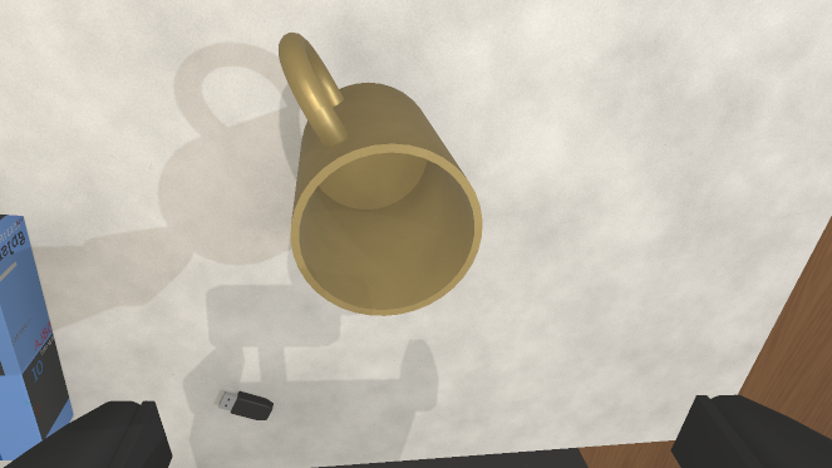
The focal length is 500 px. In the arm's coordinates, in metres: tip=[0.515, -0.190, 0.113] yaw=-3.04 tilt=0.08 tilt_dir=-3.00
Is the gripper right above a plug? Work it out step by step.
Plug: pixel (246, 405)
Where the gripper would land: (361, 133)
Gap right in the picture ≈ -0.083 m
Gap up in the picture ≈ -0.186 m
Picture right, in the arm's axes = (cos(yaw), sin(yaw)) = (cos(-3.04), sin(-3.04)) = (-0.995, -0.101)
Picture up, in the arm's axes = (-sin(yaw), cos(yaw)) = (0.101, -0.995)
Move = gap right × picture right + gap up × picture up = -0.083 × (-0.995, -0.101) + (-0.186) × (0.101, -0.995) = (0.064, 0.193) m
Goal = tip + move = (0.515, -0.190) + (0.064, 0.193) = (0.579, 0.003) m
Length of the move = √(0.064² + 0.193²) = 0.203 m
Lined up (within 0.02 m)? 0.203 ≥ 0.02, so no
